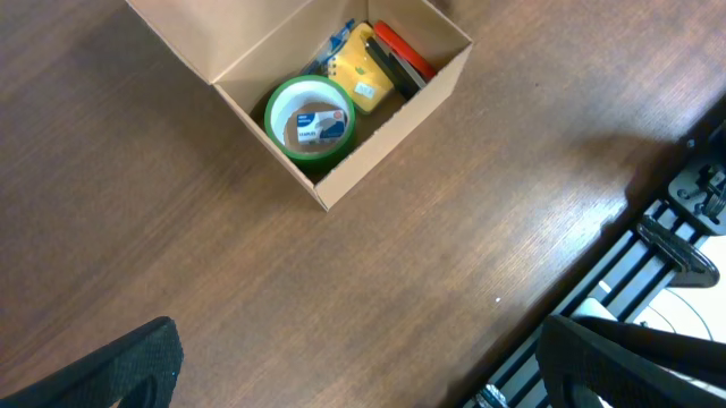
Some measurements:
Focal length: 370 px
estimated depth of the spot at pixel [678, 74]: 41.6 cm
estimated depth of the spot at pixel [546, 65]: 42.2 cm
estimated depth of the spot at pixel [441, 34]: 34.0 cm
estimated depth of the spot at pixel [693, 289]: 37.4 cm
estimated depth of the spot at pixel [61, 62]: 43.9 cm
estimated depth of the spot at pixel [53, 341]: 38.0 cm
